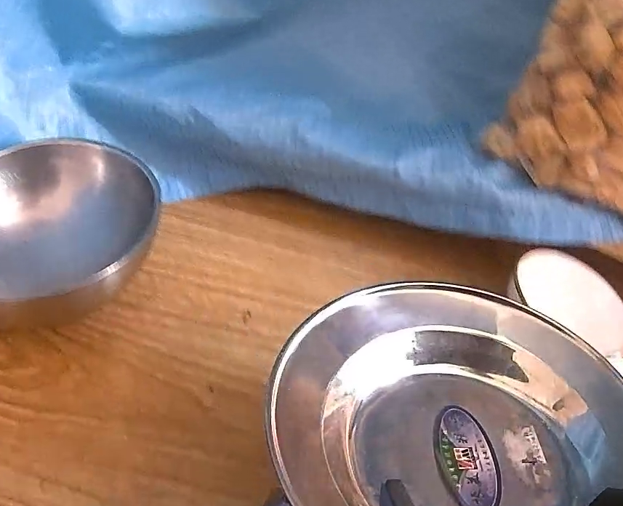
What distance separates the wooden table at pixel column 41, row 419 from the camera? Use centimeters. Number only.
22.0
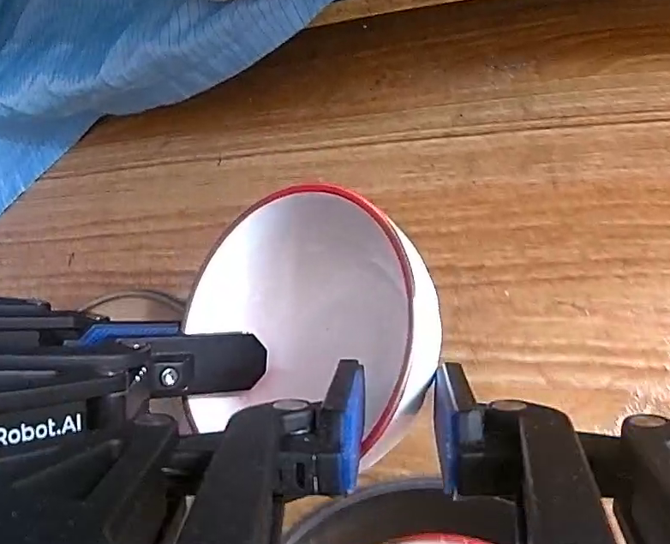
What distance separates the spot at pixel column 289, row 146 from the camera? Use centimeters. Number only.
33.2
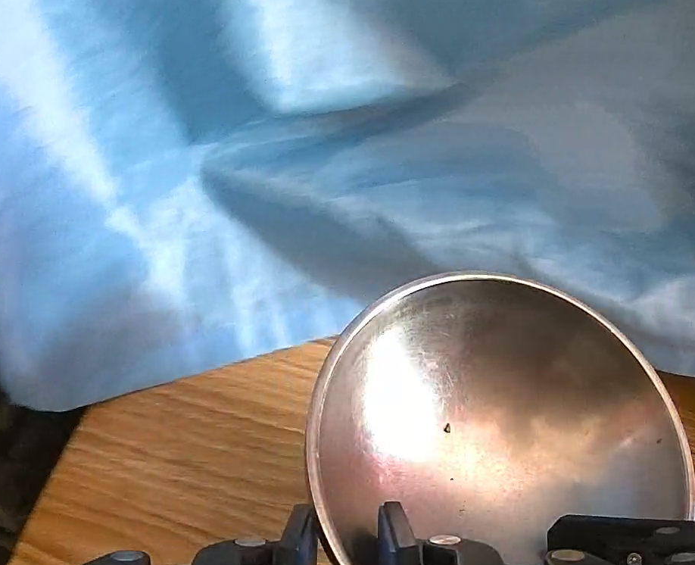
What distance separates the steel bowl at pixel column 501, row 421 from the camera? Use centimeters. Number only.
17.3
